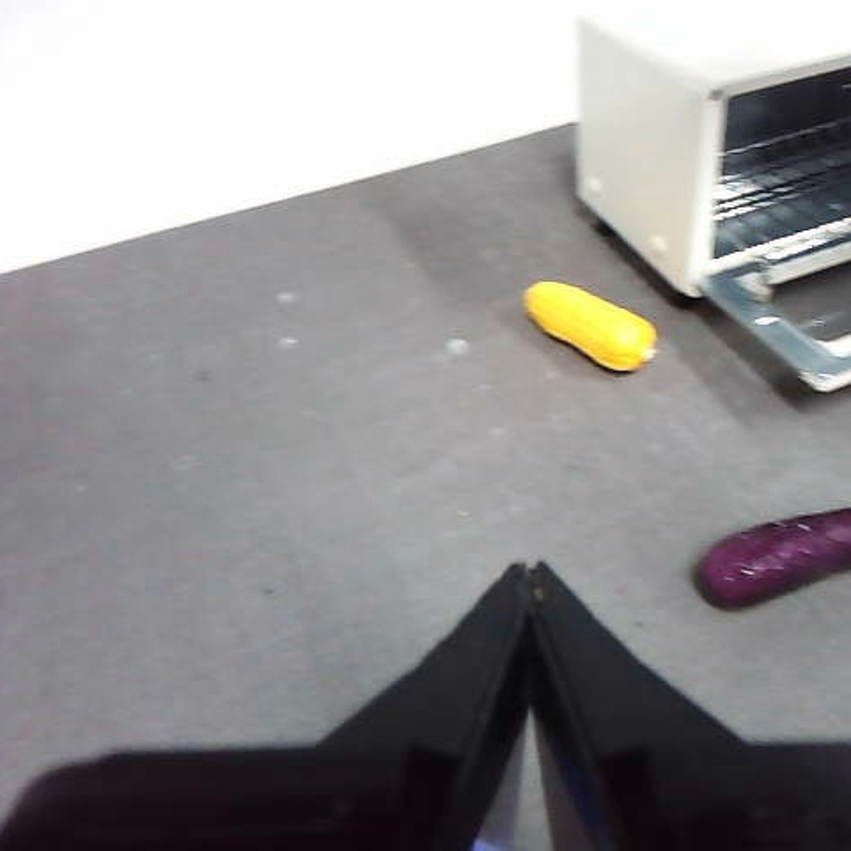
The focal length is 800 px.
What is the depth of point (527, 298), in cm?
69.4
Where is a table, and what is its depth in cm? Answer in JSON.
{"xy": [215, 461], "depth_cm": 59.3}
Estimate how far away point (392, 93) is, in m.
0.882
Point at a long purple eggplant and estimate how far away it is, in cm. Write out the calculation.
Position in the image: (807, 552)
Endpoints: (815, 512), (834, 573)
Apparent size = sqrt((834 - 815)^2 + (573 - 512)^2) = 64 px
Real size: about 3.6 cm
Distance from the camera = focal length * real size / apparent size = 800 * 3.6 / 64 = 45.0 cm
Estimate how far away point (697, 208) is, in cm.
61.5
